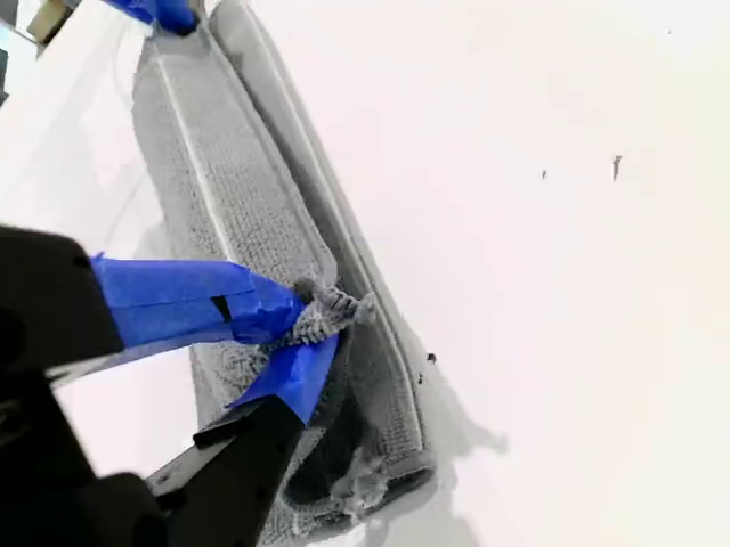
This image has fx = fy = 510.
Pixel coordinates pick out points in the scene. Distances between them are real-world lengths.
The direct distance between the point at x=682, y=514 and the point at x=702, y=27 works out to 13.0 cm.
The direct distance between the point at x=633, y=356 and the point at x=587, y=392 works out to 1.5 cm.
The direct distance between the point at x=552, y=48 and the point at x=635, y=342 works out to 9.8 cm.
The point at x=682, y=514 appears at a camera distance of 12.2 cm.
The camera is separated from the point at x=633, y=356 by 13.6 cm.
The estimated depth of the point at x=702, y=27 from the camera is 14.4 cm.
